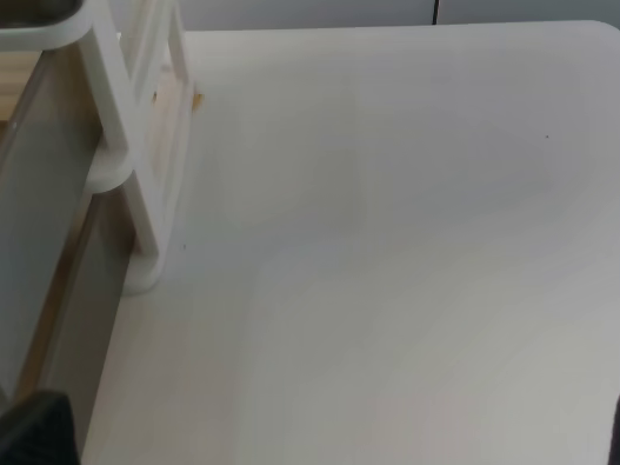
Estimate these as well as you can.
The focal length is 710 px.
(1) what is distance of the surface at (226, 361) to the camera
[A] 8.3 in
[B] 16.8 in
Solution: B
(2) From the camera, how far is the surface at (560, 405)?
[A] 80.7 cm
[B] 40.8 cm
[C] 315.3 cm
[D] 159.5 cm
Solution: B
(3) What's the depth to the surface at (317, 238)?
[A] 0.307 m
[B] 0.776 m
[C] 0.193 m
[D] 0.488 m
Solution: D
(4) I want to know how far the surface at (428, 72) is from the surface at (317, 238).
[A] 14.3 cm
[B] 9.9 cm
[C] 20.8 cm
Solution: C
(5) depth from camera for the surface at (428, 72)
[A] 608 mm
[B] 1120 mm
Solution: A
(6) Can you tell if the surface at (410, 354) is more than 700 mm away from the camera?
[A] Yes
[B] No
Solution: B
